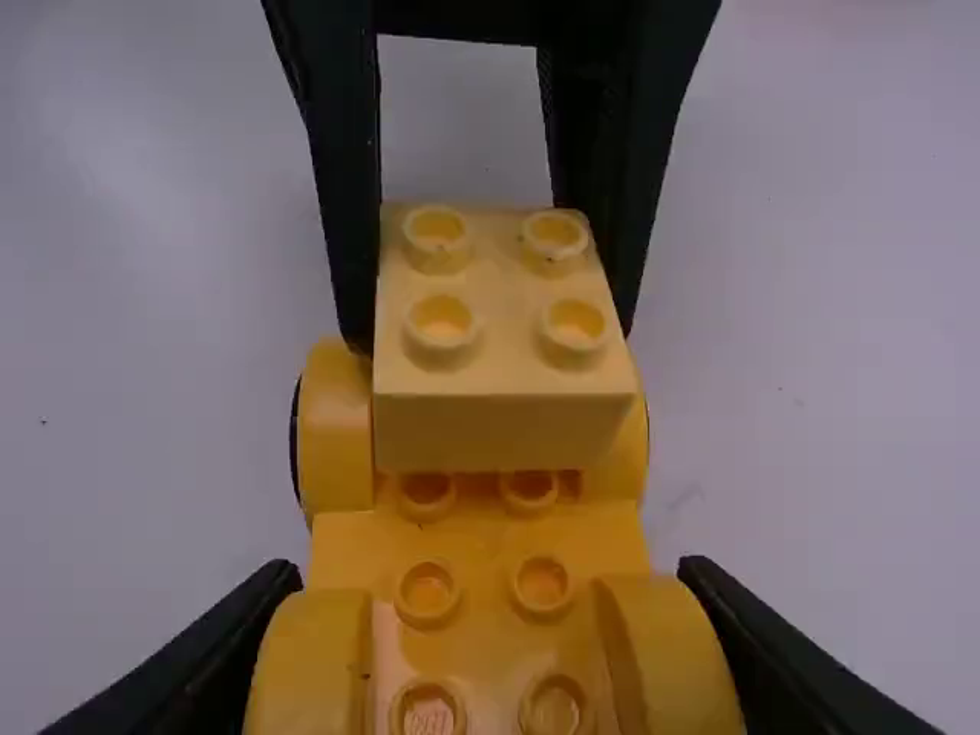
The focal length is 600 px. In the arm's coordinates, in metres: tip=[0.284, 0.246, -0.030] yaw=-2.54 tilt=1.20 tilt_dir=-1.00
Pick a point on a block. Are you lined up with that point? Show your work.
Block: at (506, 371)
Where the gripper would land if lowered vertically: (496, 594)
Error right in the image ≈ -0.001 m
Error up in the image ≈ 0.013 m
Image right, in the arm's axes = (cos(yaw), sin(yaw)) = (cos(-2.54), sin(-2.54)) = (-0.824, -0.566)
Image up, in the arm's axes = (-sin(yaw), cos(yaw)) = (0.566, -0.824)
Move = error right · image right + error up · image up = -0.001 · (-0.824, -0.566) + 0.013 · (0.566, -0.824) = (0.008, -0.010) m
Goal = tip + move = (0.284, 0.246) + (0.008, -0.010) = (0.292, 0.236) m
Distance to move = √(0.008² + (-0.010)²) = 0.013 m
Lined up (within 0.02 m)? 0.013 < 0.02, so yes
